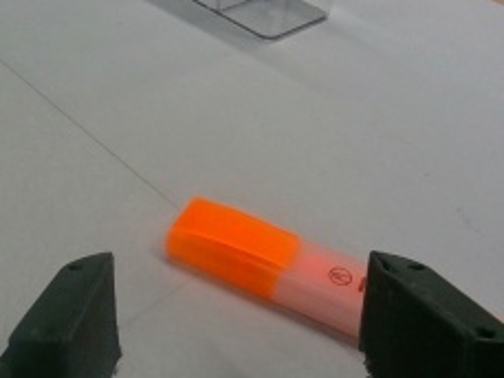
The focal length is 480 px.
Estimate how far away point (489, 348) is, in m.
0.068
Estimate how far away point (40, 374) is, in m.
0.067
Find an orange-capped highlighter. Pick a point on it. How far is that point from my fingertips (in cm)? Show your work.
Where the fingertips would meet: at (235, 289), depth ≈ 11.2 cm
Orange-capped highlighter: at (300, 275), depth ≈ 15.0 cm
Ahead = object depth − fingertip depth = 15.0 − 11.2 = 3.8 cm
Right of the fingertips ≈ 2.3 cm
Down from the fingertips ≈ -0.2 cm
Straight-line distance = √(ahead² + right² + down²) = √(3.8² + 2.3² + (-0.2)²) = 4.4 cm
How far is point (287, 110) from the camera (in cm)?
23.1
